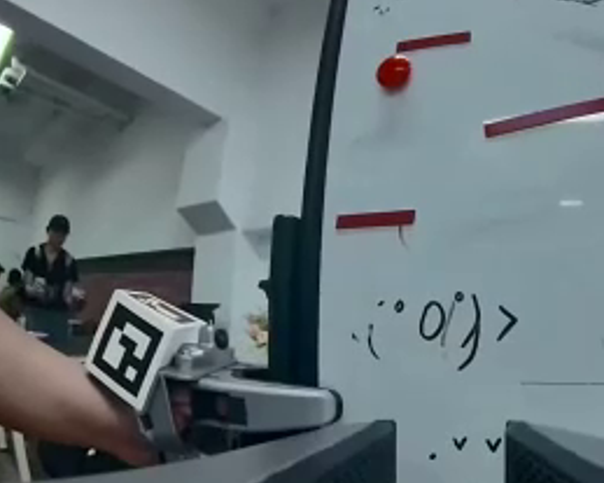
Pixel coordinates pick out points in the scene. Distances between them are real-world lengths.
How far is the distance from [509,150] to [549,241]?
0.071m

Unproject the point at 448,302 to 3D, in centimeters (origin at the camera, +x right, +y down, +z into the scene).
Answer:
(9.4, 4.1, 21.6)

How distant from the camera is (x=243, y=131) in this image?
2.430 m

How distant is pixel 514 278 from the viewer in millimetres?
191

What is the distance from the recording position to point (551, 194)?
18.5 cm

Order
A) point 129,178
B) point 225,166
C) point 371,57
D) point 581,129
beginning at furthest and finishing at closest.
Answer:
point 129,178 → point 225,166 → point 371,57 → point 581,129

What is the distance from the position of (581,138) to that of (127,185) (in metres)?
3.672

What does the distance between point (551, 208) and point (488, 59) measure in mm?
134

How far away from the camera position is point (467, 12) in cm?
25.1

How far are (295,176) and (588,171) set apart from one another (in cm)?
212.1

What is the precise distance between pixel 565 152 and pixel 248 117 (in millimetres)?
2457

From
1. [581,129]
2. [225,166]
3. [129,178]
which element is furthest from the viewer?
[129,178]

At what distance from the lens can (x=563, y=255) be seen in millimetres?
174

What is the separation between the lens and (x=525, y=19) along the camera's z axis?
217mm

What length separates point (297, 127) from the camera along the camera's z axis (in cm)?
232.5

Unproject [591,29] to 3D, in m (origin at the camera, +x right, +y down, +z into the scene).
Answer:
(0.202, -0.171, 0.182)

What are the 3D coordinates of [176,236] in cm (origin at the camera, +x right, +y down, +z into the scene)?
(-96.6, -3.7, 285.5)

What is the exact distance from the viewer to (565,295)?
0.554 ft

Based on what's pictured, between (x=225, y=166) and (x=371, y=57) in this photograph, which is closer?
(x=371, y=57)

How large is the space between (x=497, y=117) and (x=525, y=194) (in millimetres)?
64

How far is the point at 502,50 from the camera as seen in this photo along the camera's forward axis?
22.5 centimetres

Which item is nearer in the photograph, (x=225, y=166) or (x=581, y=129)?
(x=581, y=129)
